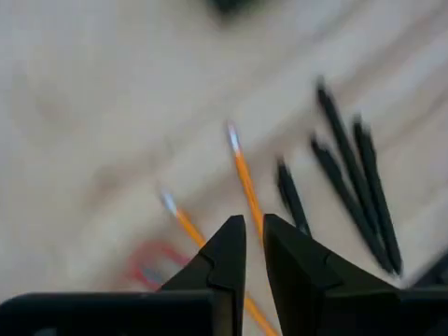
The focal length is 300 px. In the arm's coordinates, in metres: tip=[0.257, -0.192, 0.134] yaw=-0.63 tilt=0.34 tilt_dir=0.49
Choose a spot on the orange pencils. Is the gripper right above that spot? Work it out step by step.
Orange pencils: pixel (245, 181)
Going straight down, the gripper lands at: (209, 185)
Error right in the image ≈ 0.030 m
Error up in the image ≈ 0.002 m
Image right, in the arm's axes = (cos(yaw), sin(yaw)) = (cos(-0.63), sin(-0.63)) = (0.808, -0.589)
Image up, in the arm's axes = (-sin(yaw), cos(yaw)) = (0.589, 0.808)
Move = error right · image right + error up · image up = 0.030 · (0.808, -0.589) + 0.002 · (0.589, 0.808) = (0.025, -0.016) m
Target = tip + move = (0.257, -0.192) + (0.025, -0.016) = (0.282, -0.208) m
Distance to move = √(0.025² + (-0.016)²) = 0.030 m
Lined up (within 0.02 m)? 0.030 ≥ 0.02, so no
